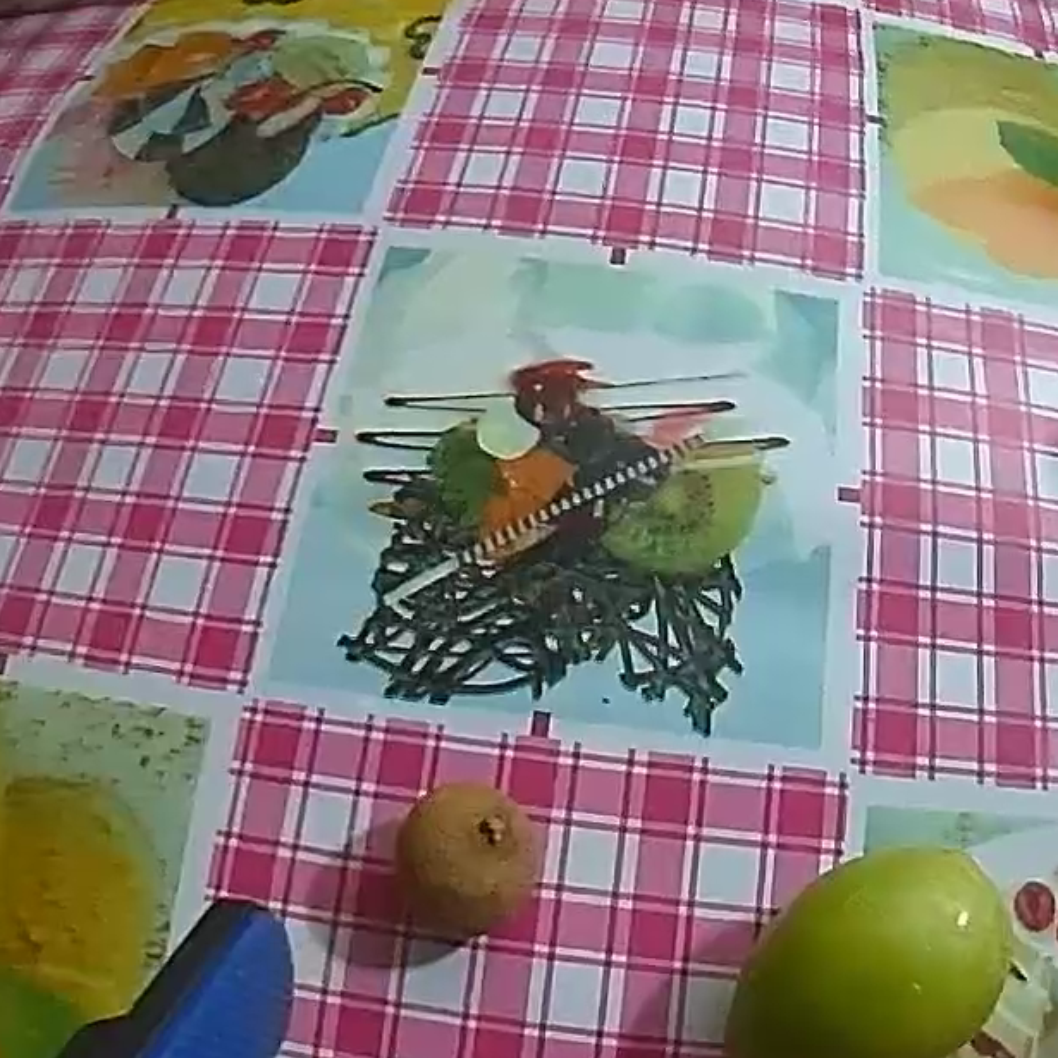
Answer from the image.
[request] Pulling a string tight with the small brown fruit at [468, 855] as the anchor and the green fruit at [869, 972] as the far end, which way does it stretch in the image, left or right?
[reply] Right.
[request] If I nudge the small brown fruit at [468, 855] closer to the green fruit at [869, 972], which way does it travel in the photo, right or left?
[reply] Right.
